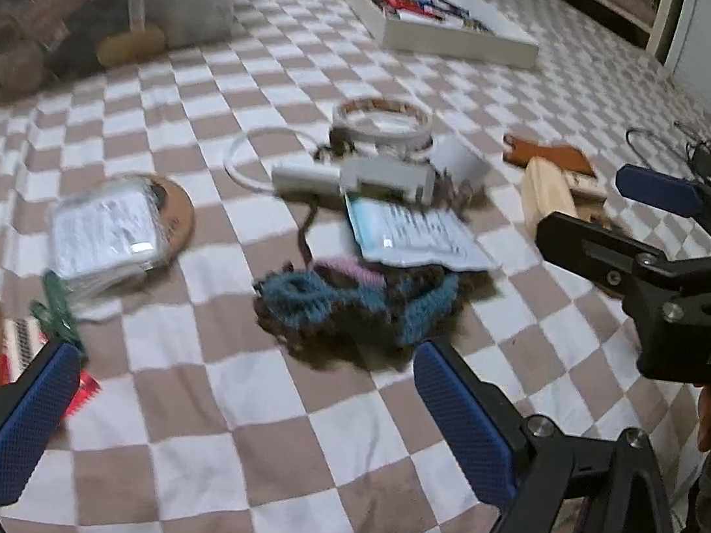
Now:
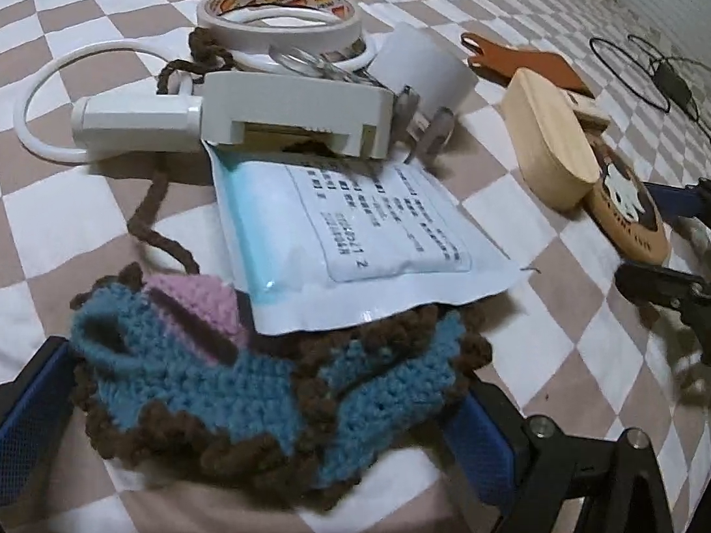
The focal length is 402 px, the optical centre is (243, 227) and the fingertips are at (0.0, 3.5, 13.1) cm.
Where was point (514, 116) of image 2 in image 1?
[525, 191]
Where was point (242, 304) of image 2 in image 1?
[358, 251]
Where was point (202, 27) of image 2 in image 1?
[337, 126]
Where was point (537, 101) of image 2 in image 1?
[540, 180]
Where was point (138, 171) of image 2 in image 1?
[301, 199]
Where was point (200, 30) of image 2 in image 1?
[336, 129]
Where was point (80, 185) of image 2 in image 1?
[270, 202]
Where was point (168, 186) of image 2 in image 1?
[317, 209]
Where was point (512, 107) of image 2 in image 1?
[525, 186]
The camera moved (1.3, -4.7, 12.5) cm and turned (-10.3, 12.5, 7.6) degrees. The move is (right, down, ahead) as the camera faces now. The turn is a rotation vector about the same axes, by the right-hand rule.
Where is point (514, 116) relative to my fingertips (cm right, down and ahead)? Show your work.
Same point in image 1: (525, 191)
Lens distortion: too large to triangulate
Depth ≈ 16.9 cm
Right of the camera ≈ 14.1 cm
Down from the camera ≈ -5.9 cm
Offset = (right, down, depth) − fingertips = (14.1, -5.9, 16.9) − (0.0, 3.5, 13.1) = (14.1, -9.4, 3.8) cm
Would closing now pinch that exact spot? no
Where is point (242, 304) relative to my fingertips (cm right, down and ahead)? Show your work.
Same point in image 1: (358, 251)
Lens distortion: small
With the camera's turn undone = (358, 251) rotated by (10.3, -12.5, -7.6) degrees = (265, 170)
Disparity in y = 170 − 304 = -134 px
Pixels from centre = 170 − 227 = -57 px
Depth = (focal length × move down − pixels from centre × move ahead) / disparity = (402 × (-4.7) − (-57) × 12.5) / (-134) = (-1889.4 − (-712.5)) / (-134) = -1176.9 / (-134) = 8.8 cm
Right of the camera = (x − centre x) × depth / focal length = (242 − 243) × 8.8 / 402 = 0.0 cm
Down from the camera = (y − centre y) × depth / focal length = (304 − 227) × 8.8 / 402 = 1.7 cm
Offset = (right, down, depth) − fingertips = (0.0, 1.7, 8.8) − (0.0, 3.5, 13.1) = (0.0, -1.8, -4.3) cm
Would closing now pinch that exact spot? no
